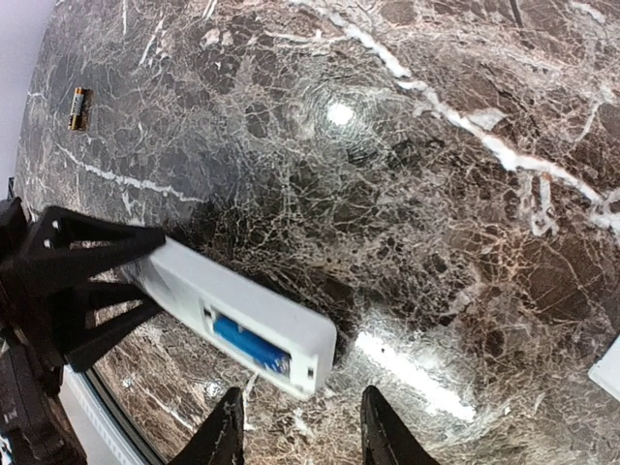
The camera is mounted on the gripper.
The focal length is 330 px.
lateral correction for the blue battery: Left.
the blue battery approach-axis distance ahead of gripper: 3cm.
